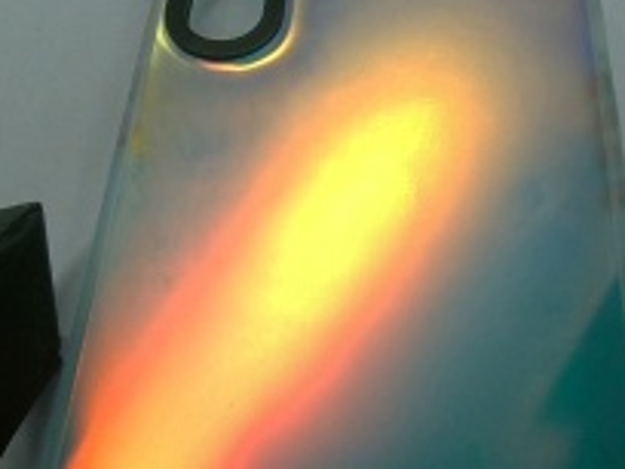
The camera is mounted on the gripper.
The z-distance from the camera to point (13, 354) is 7.6 cm.
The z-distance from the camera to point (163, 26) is 10.9 cm.
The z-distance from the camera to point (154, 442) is 7.8 cm.
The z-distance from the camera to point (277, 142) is 10.0 cm.
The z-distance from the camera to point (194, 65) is 10.5 cm.
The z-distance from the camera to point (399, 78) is 10.5 cm.
